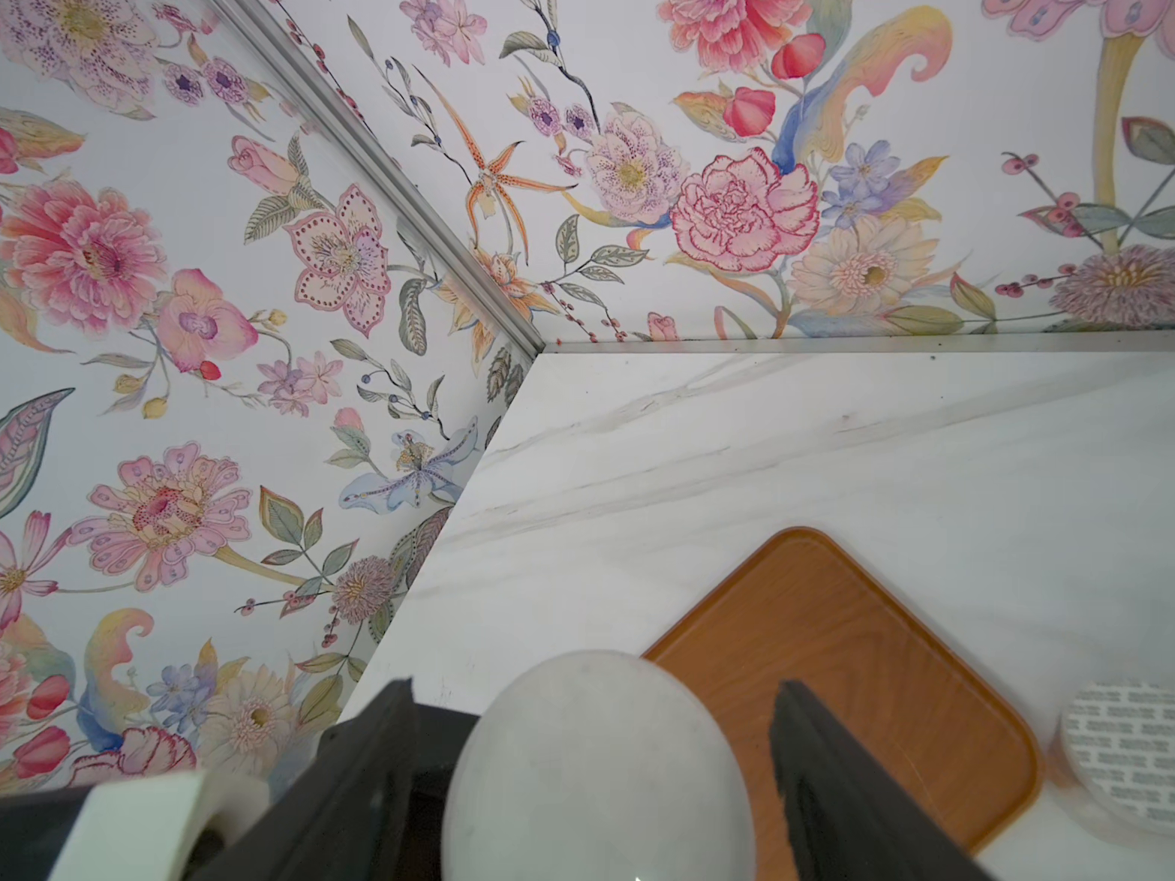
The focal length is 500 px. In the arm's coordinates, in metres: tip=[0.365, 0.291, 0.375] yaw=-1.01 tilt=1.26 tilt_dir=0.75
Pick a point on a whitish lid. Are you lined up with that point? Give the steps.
Whitish lid: at (1158, 761)
Where the gripper would land if lowered vertically: (888, 868)
Offset right in the image ≈ 0.128 m
Offset up in the image ≈ 0.021 m
Image right, in the arm's axes = (cos(yaw), sin(yaw)) = (cos(-1.01), sin(-1.01)) = (0.532, -0.847)
Image up, in the arm's axes = (-sin(yaw), cos(yaw)) = (0.847, 0.532)
Move = offset right * image right + offset up * image up = 0.128 * (0.532, -0.847) + 0.021 * (0.847, 0.532) = (0.086, -0.097) m
Goal = tip + move = (0.365, 0.291) + (0.086, -0.097) = (0.451, 0.194) m
Length of the move = sqrt(0.086^2 + (-0.097)^2) = 0.130 m
Lined up (within 0.02 m)? 0.130 >= 0.02, so no
